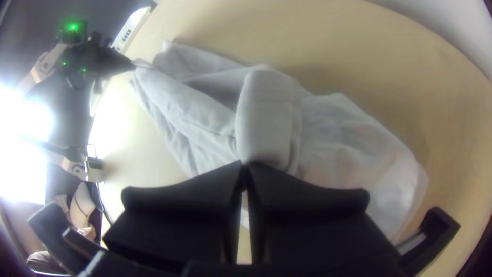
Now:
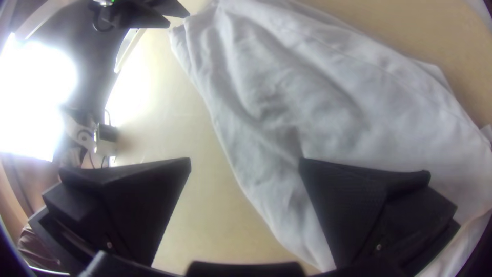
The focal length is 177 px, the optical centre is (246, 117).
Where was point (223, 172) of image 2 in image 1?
[171, 159]
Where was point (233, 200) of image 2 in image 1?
[178, 174]
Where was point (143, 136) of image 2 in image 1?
[123, 156]
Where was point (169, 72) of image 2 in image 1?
[135, 108]
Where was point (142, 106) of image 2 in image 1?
[119, 136]
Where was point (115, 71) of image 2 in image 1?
[91, 114]
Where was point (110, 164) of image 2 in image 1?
[100, 188]
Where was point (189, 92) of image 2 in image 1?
[149, 119]
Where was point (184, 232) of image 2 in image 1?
hidden
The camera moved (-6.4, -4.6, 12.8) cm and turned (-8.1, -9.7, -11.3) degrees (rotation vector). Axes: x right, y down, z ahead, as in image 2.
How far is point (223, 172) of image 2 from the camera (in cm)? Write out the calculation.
Match in image 1: (171, 159)
Lens distortion: too large to triangulate
Depth ≈ 17.2 cm
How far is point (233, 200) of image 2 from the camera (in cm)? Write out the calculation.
Match in image 1: (178, 174)
Lens distortion: too large to triangulate
Depth ≈ 15.8 cm
